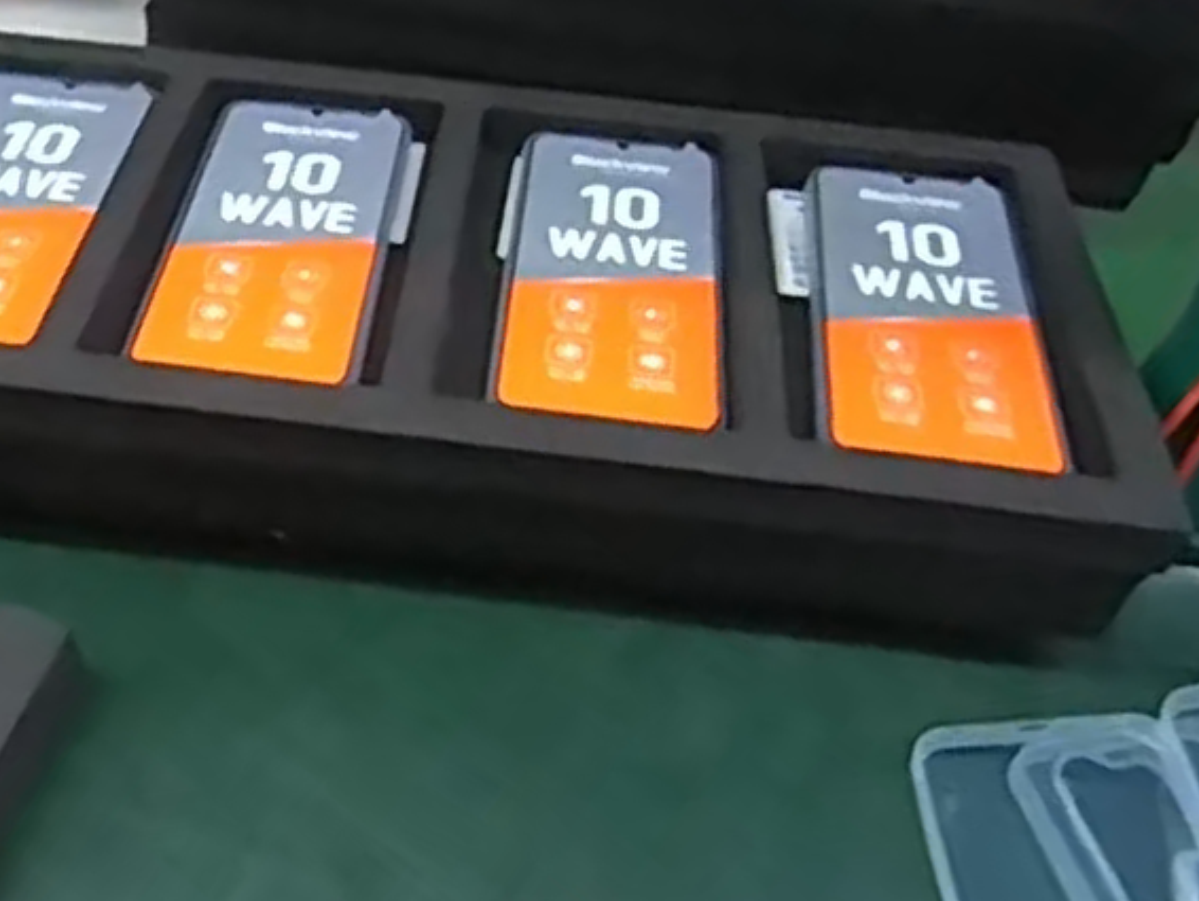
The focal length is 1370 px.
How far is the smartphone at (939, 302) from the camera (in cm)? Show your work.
Edge pixels: (939, 178), (939, 462)
Physical size across the line of sight ≈ 10.3 cm
Apparent size = 462 - 178 = 284 px
Depth = focal length × physical size / apparent size = 1370 × 10.3 / 284 = 49.7 cm
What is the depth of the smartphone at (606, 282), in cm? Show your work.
Edge pixels: (606, 139), (606, 421)
Physical size across the line of sight ≈ 10.5 cm
Apparent size = 421 - 139 = 282 px
Depth = focal length × physical size / apparent size = 1370 × 10.5 / 282 = 51.0 cm
